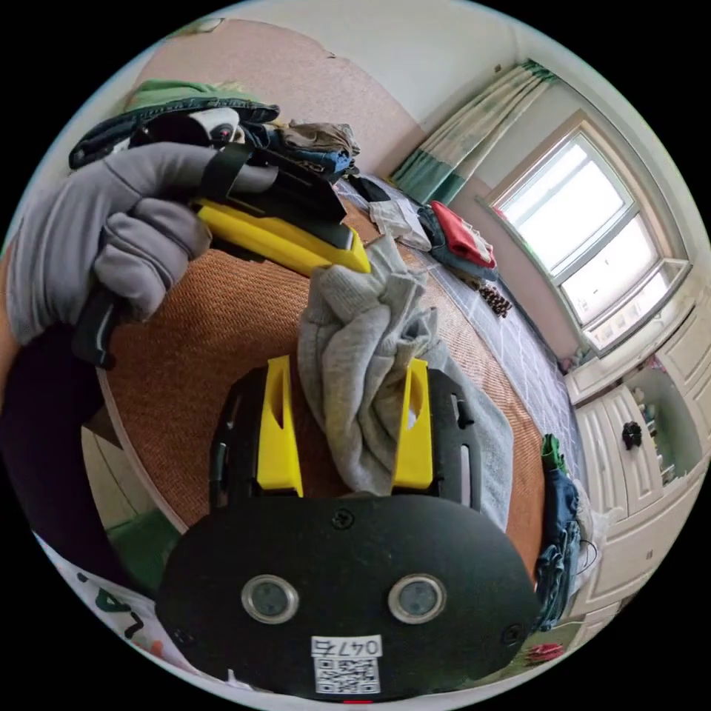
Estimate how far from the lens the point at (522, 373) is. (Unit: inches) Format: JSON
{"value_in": 28.2}

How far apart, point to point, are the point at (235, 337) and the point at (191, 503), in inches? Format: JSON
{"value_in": 6.2}

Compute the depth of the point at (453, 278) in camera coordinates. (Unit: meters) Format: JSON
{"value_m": 0.683}

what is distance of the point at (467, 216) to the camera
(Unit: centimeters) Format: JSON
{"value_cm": 147.4}

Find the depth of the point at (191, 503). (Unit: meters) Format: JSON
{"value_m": 0.111}

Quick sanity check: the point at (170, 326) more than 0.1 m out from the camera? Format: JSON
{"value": true}

